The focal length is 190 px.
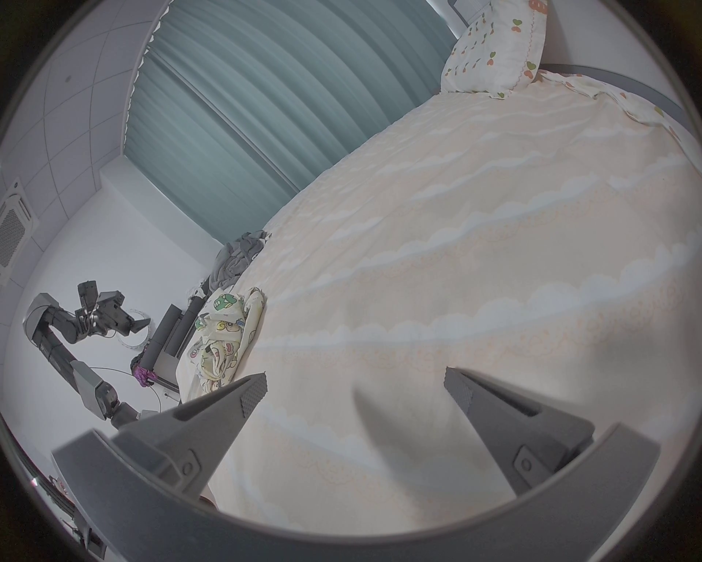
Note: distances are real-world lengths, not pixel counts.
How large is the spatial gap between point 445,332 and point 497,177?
14.9 cm

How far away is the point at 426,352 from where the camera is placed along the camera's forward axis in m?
0.10

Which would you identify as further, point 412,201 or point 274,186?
point 274,186

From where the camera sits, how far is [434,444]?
0.07 meters

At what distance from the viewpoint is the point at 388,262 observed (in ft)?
0.54

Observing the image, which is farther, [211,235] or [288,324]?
[211,235]

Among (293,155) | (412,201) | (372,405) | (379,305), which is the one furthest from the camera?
(293,155)

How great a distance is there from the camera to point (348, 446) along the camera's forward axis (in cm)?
8.9

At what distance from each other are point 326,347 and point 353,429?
7.0cm

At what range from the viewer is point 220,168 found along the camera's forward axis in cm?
147.4

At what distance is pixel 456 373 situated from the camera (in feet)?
0.24

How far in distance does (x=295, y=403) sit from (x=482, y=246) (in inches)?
7.23

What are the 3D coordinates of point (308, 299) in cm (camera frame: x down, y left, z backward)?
(2.0, 5.0, -22.3)

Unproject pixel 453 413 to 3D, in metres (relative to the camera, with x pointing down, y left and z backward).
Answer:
(0.060, -0.047, -0.070)

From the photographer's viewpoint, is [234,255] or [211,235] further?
[211,235]

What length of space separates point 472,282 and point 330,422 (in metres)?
0.13

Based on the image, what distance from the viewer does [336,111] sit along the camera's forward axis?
41.30 inches

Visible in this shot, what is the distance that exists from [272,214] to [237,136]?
862mm

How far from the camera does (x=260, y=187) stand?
1.63 m

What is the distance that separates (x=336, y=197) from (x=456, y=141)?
0.30 meters

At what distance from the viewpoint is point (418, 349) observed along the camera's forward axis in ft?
0.33

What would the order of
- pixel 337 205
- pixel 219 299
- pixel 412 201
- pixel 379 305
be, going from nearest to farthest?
pixel 379 305 < pixel 412 201 < pixel 219 299 < pixel 337 205

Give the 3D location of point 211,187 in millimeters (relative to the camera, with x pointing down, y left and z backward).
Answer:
(-1055, 1543, -1668)
